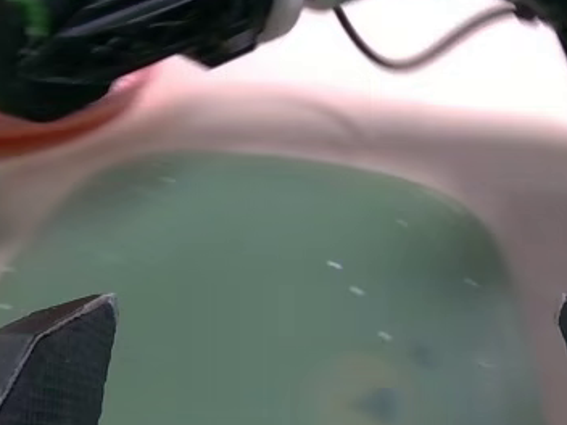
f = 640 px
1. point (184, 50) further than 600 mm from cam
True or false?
false
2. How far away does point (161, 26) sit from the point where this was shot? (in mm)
231 mm
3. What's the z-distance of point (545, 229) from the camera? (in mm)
296 mm
